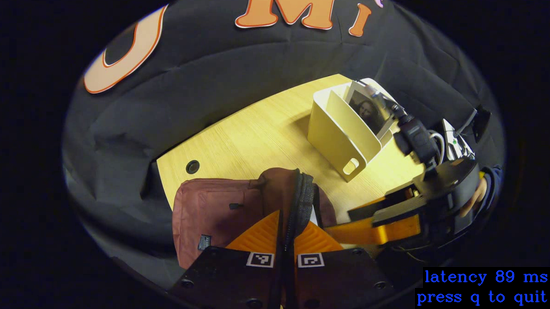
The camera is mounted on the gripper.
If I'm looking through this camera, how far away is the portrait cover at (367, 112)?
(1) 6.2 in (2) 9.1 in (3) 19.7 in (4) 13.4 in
(4) 13.4 in
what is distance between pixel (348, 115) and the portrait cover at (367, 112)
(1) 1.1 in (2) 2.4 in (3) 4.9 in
(2) 2.4 in
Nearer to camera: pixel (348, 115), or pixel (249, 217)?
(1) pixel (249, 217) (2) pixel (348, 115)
(1) pixel (249, 217)
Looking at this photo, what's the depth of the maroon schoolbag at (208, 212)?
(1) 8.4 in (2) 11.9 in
(2) 11.9 in
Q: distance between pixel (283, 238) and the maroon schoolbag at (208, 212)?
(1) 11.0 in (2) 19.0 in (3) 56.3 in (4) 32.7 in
(1) 11.0 in
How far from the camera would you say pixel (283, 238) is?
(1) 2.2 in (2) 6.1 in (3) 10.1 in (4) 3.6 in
(4) 3.6 in
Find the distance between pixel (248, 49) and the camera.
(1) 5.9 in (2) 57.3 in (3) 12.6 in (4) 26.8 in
(3) 12.6 in
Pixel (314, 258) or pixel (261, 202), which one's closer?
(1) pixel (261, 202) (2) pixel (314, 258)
(2) pixel (314, 258)
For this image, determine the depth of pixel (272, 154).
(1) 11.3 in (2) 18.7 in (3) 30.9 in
(2) 18.7 in
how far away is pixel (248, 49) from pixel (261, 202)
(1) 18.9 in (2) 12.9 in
(1) 18.9 in
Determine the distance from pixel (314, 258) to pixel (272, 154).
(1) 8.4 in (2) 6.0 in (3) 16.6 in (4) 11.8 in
(3) 16.6 in
